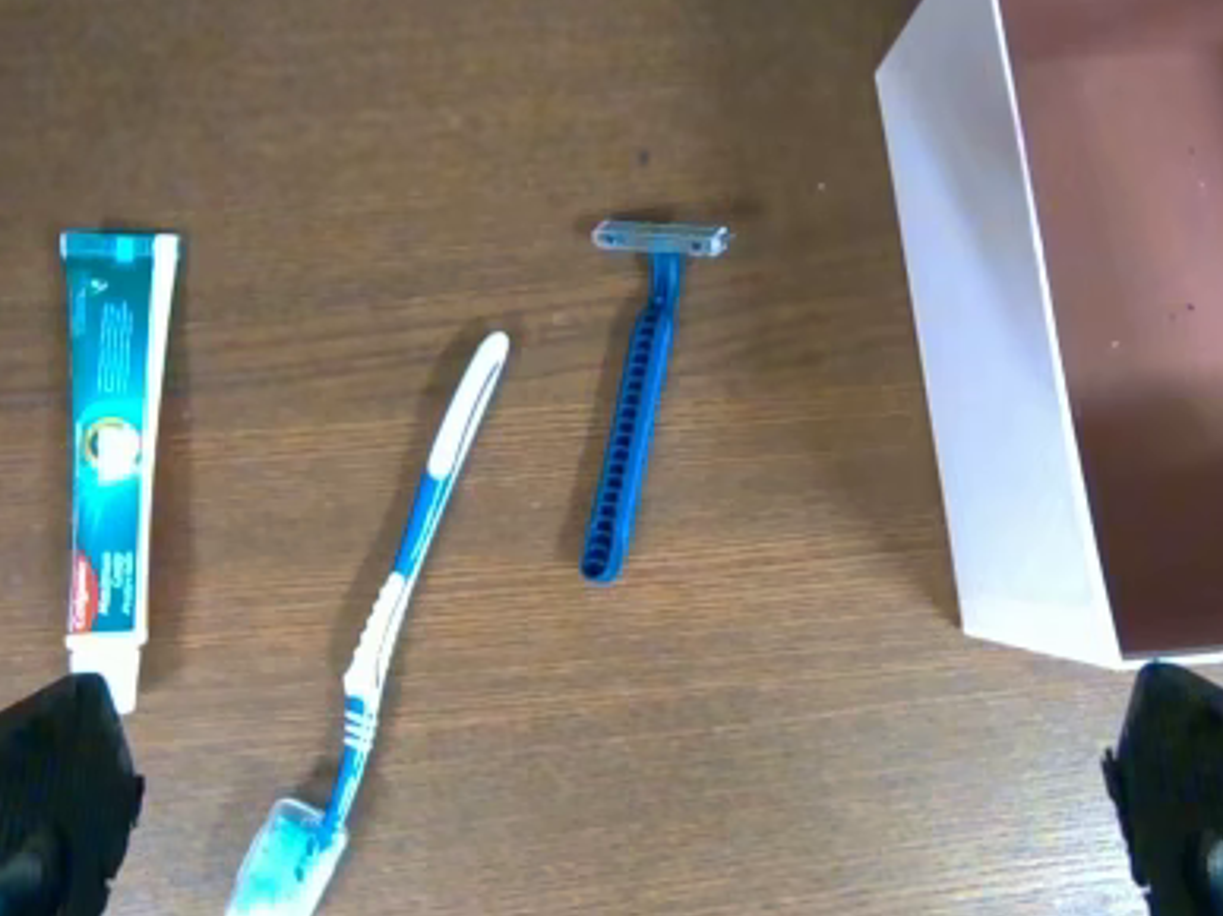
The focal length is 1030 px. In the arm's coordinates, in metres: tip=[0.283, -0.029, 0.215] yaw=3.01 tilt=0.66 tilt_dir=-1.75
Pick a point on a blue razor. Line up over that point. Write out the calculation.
Blue razor: pixel (662, 238)
Spot straight below the gripper: (600, 618)
Gap right in the image ≈ 0.018 m
Gap up in the image ≈ 0.118 m
Image right, in the arm's axes = (cos(yaw), sin(yaw)) = (cos(3.01), sin(3.01)) = (-0.991, 0.131)
Image up, in the arm's axes = (-sin(yaw), cos(yaw)) = (-0.131, -0.991)
Move = gap right * image right + gap up * image up = 0.018 * (-0.991, 0.131) + 0.118 * (-0.131, -0.991) = (-0.033, -0.115) m
Target = tip + move = (0.283, -0.029) + (-0.033, -0.115) = (0.250, -0.144) m
Length of the move = sqrt((-0.033)^2 + (-0.115)^2) = 0.120 m
Lined up before the move (within 0.02 m)? 0.120 >= 0.02, so no
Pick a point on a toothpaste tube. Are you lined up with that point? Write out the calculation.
Toothpaste tube: pixel (118, 263)
Spot straight below the gripper: (600, 618)
Gap right in the image ≈ -0.152 m
Gap up in the image ≈ 0.107 m
Image right, in the arm's axes = (cos(yaw), sin(yaw)) = (cos(3.01), sin(3.01)) = (-0.991, 0.131)
Image up, in the arm's axes = (-sin(yaw), cos(yaw)) = (-0.131, -0.991)
Move = gap right * image right + gap up * image up = -0.152 * (-0.991, 0.131) + 0.107 * (-0.131, -0.991) = (0.137, -0.126) m
Target = tip + move = (0.283, -0.029) + (0.137, -0.126) = (0.420, -0.155) m
Length of the move = sqrt(0.137^2 + (-0.126)^2) = 0.186 m
Lined up (within 0.02 m)? 0.186 >= 0.02, so no
